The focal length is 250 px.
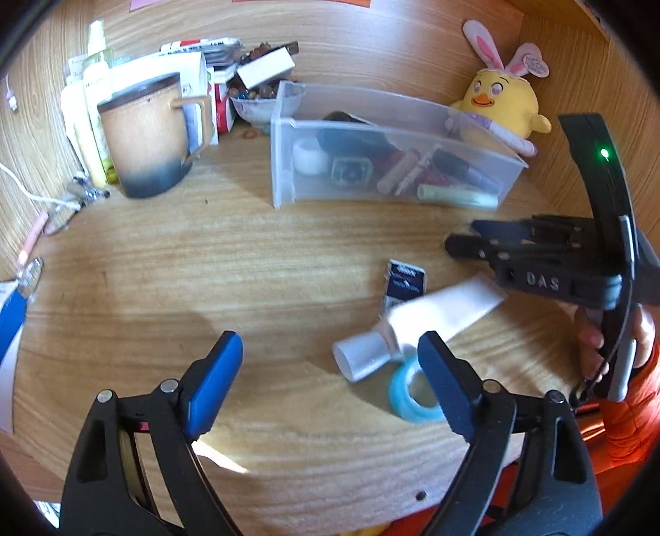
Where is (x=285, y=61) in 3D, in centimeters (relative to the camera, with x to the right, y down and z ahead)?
(-5.8, -27.0, 24.9)

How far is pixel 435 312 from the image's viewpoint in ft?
0.463

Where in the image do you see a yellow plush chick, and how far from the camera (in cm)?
(500, 103), 26.5 cm

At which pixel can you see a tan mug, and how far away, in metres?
(149, 136), 0.157 metres

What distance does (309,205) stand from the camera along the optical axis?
215mm

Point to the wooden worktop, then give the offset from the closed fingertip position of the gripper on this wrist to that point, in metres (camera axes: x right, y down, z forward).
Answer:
[206,264], offset (-0.087, -0.036, 0.034)

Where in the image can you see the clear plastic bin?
(395, 164)

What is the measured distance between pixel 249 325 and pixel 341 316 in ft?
0.182

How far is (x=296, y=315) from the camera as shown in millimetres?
148

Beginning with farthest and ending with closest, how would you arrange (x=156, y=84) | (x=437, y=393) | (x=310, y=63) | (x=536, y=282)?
(x=310, y=63) > (x=156, y=84) > (x=536, y=282) > (x=437, y=393)

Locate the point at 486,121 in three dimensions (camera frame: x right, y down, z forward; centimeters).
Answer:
(23.4, -21.6, 27.8)

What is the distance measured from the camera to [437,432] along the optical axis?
108mm

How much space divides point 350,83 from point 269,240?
340 mm

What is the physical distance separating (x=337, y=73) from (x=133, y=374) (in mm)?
460

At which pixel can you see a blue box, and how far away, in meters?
[402,288], 0.159 meters

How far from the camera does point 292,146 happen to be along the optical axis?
167 mm

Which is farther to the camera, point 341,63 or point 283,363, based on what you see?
point 341,63

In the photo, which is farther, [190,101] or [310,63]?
[310,63]

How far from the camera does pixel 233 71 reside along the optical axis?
0.795 ft

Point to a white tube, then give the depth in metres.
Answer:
(417, 325), 0.132 metres

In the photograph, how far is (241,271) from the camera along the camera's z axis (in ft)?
0.538

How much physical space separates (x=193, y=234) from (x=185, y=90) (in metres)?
0.167

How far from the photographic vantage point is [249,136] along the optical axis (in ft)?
0.963
